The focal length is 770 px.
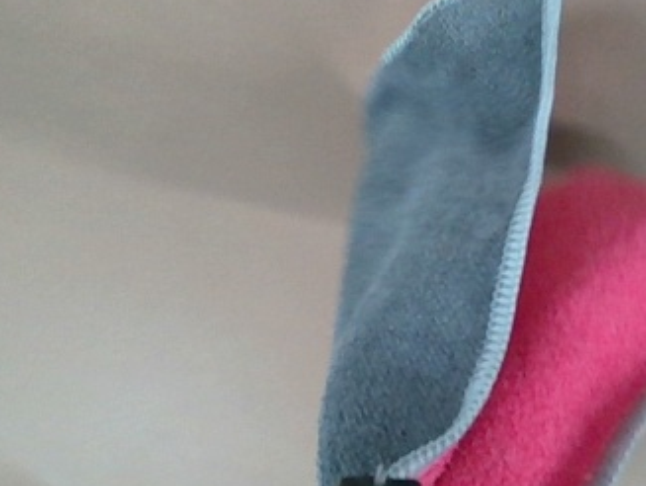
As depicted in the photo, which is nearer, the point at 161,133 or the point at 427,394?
the point at 427,394

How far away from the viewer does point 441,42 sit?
0.26m

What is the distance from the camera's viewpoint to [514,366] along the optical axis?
19.3cm

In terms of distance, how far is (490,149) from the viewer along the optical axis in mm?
230

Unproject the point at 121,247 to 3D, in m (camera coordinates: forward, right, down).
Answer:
(0.444, -0.110, 0.003)

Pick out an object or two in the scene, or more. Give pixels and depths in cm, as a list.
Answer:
- towel [479,283]: 19.2 cm

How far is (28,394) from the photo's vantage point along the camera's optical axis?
52.0 cm

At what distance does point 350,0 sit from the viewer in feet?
1.13

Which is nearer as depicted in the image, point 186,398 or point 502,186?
point 502,186

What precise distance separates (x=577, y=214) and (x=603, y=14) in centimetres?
13.4

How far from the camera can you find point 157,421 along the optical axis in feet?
1.67

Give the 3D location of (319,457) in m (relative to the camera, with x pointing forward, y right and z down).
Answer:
(0.179, -0.001, 0.050)

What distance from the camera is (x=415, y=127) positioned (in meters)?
0.27

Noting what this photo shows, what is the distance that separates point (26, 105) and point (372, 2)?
0.19m

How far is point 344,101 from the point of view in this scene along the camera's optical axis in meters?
0.37

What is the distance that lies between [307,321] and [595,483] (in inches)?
10.68

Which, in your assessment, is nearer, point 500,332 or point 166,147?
point 500,332

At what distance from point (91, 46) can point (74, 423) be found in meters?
0.26
